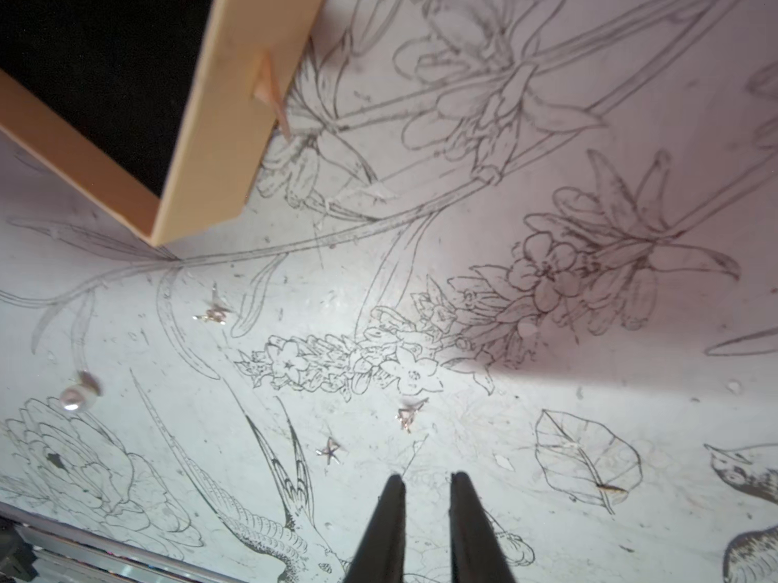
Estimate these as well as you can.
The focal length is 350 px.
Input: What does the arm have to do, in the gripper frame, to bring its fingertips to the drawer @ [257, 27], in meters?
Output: left 0.04 / up 0.10 / forward 0.02
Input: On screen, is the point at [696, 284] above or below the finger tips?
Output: Above.
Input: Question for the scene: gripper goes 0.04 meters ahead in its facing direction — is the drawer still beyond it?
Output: No.
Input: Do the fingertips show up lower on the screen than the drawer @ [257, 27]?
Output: Yes.
